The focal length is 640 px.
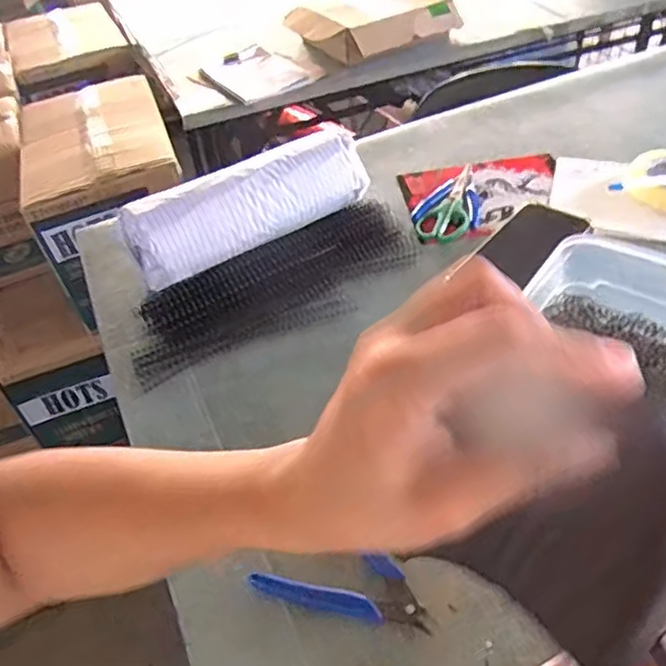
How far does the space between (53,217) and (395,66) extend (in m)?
0.795

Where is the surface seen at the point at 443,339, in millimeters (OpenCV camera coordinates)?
(34, 2, 199)

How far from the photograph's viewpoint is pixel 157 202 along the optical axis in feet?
2.116

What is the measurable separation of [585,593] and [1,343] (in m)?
1.358

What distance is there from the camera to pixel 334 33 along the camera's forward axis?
137.5 centimetres

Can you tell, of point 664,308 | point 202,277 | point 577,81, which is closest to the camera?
point 664,308

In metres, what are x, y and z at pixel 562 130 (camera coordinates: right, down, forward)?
(0.312, -0.276, 0.856)

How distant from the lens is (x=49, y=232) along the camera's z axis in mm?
1169

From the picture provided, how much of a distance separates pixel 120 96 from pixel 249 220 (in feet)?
3.201

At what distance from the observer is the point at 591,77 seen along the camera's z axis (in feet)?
3.089

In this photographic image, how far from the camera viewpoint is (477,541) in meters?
0.252

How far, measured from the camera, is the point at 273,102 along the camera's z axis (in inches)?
53.28

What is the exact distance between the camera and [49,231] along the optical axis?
116.7 centimetres

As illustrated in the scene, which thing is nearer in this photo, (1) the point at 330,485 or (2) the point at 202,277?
(1) the point at 330,485

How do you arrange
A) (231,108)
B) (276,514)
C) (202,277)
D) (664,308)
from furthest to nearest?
(231,108) > (202,277) > (664,308) > (276,514)

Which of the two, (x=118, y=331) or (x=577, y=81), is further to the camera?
(x=577, y=81)

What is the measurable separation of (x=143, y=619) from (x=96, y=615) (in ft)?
0.302

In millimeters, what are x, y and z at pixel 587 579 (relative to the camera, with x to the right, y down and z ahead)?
(89, 86, 225)

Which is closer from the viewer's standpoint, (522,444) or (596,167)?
(522,444)

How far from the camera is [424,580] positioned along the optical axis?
42.9 cm

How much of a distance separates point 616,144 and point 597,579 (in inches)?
29.39

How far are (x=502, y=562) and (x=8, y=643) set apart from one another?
1320 millimetres

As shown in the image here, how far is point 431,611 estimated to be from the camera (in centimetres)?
41.8
